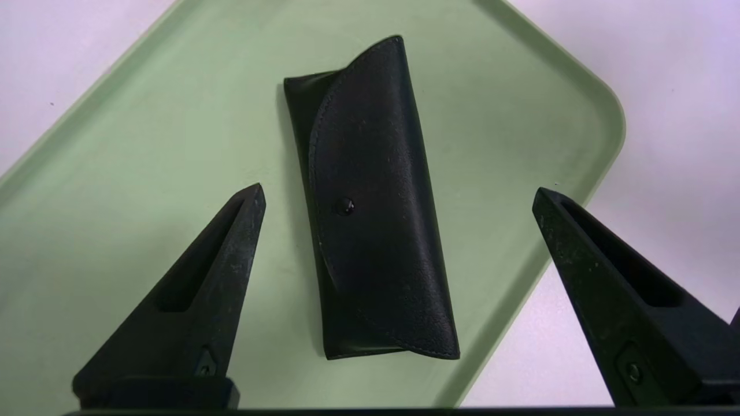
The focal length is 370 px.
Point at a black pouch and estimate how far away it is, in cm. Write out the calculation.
Pixel: (386, 308)
Endpoints: (343, 69), (392, 351)
Apparent span = sqrt((392 - 343)^2 + (351 - 69)^2) = 286 px
Physical span ≈ 15.2 cm
Depth = focal length * physical span / apparent span = 370 * 15.2 / 286 = 19.7 cm
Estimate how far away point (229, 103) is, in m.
0.222
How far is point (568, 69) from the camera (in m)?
0.254
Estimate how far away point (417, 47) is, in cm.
24.4
